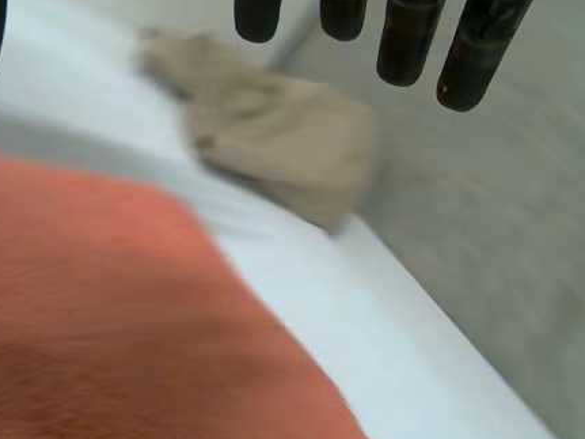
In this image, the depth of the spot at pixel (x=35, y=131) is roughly 355 millimetres.
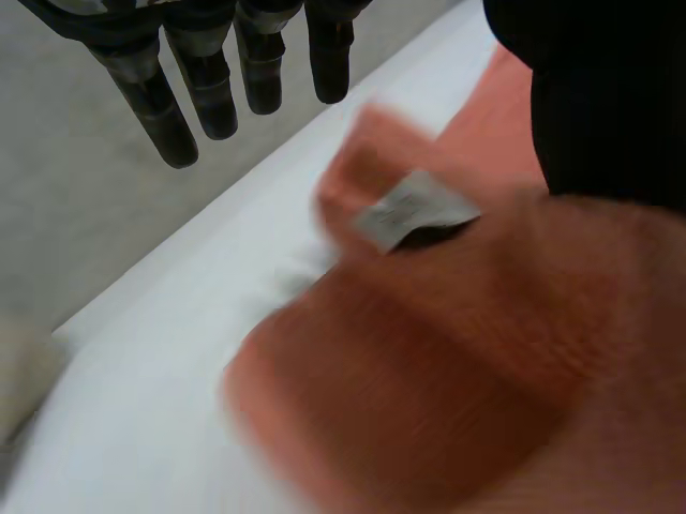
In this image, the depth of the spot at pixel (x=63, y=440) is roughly 243 millimetres.
